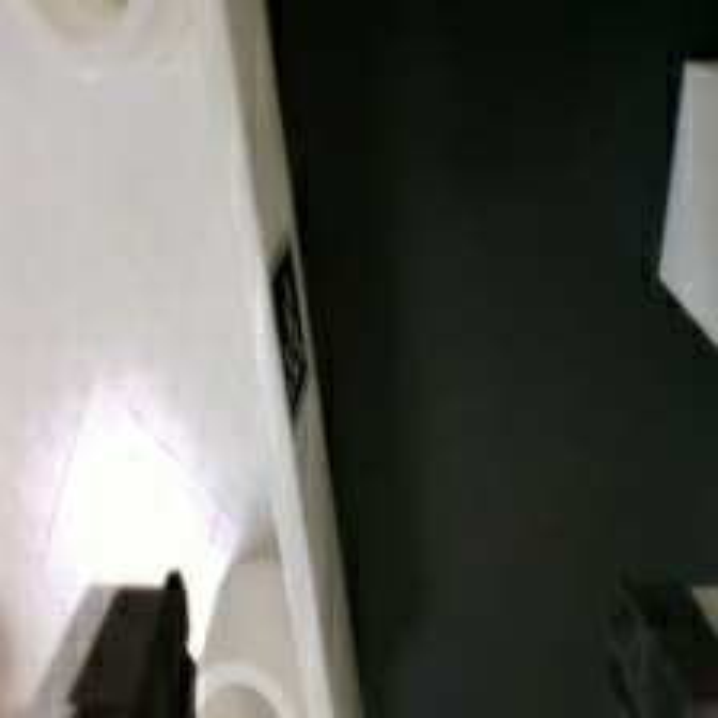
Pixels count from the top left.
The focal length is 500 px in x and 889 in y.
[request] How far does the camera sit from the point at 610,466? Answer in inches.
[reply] 5.6 in.
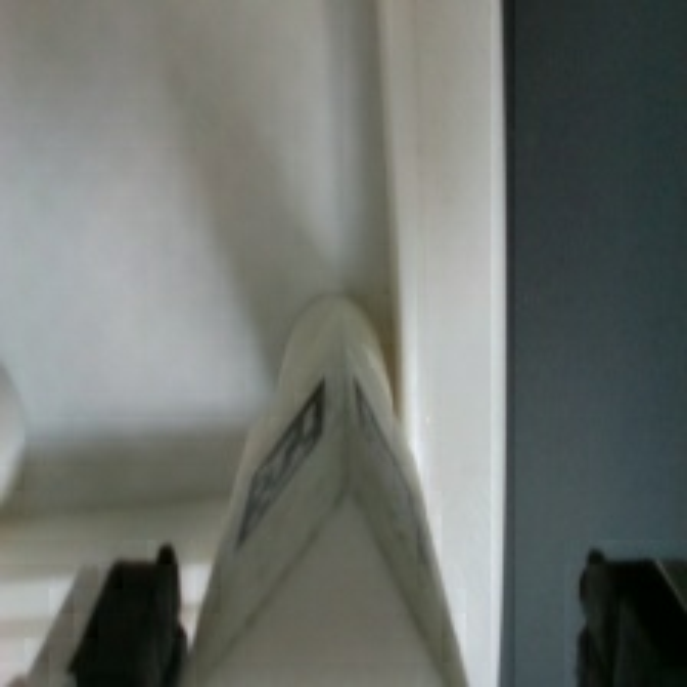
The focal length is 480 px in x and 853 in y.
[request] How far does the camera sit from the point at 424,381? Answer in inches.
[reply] 4.9 in.
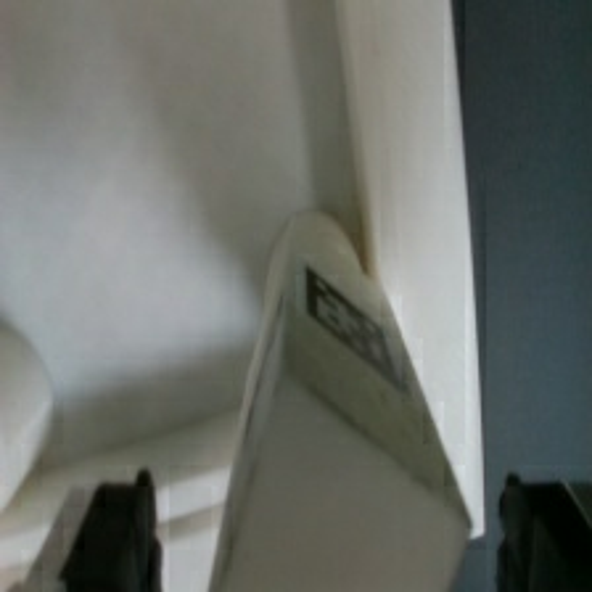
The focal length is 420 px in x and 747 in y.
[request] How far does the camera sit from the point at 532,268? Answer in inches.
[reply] 5.9 in.
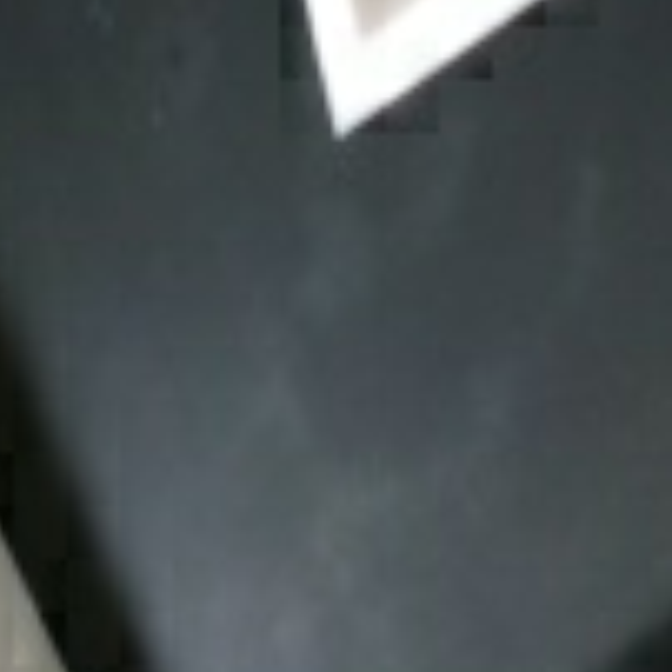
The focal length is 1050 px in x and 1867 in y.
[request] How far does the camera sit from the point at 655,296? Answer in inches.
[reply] 7.7 in.
